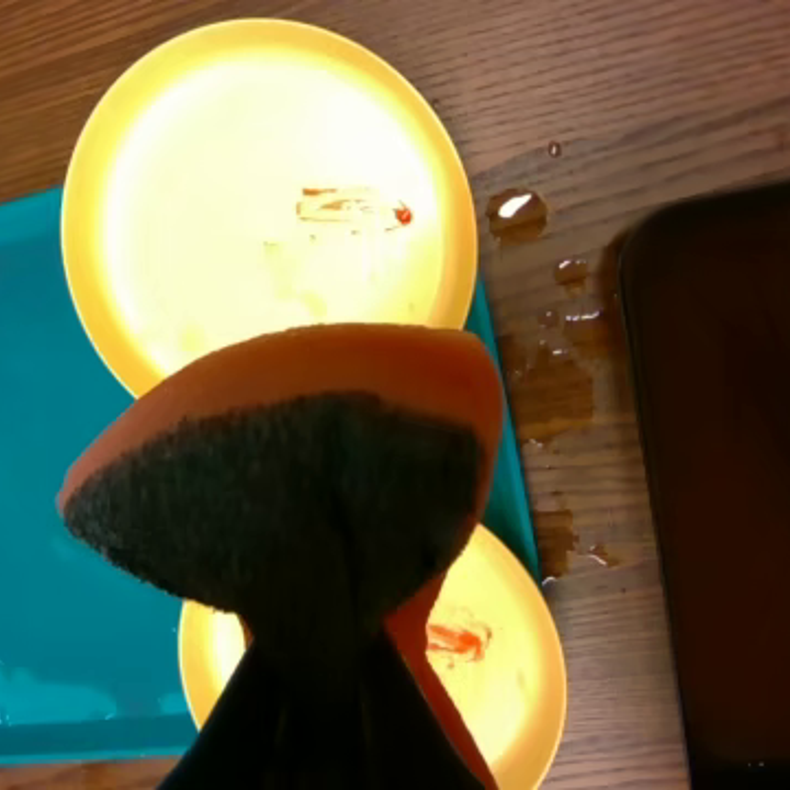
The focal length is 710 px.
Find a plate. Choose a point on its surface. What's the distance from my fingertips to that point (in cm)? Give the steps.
Where the fingertips would meet: pixel (319, 653), depth ≈ 9.5 cm
Plate: pixel (271, 200), depth ≈ 32.2 cm
Ahead = object depth - fingertip depth = 32.2 - 9.5 = 22.7 cm
Right of the fingertips ≈ -2.2 cm
Down from the fingertips ≈ -12.1 cm
Straight-line distance = √(ahead² + right² + down²) = √(22.7² + (-2.2)² + (-12.1)²) = 25.8 cm
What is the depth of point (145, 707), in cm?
40.6
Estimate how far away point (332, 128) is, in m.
0.302
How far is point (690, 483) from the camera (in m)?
0.313
